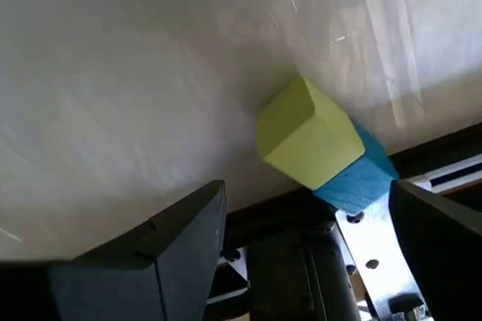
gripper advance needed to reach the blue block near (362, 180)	3 centimetres
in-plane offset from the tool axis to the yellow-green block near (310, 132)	Right 0 centimetres and up 2 centimetres
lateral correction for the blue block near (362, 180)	Right 3 centimetres
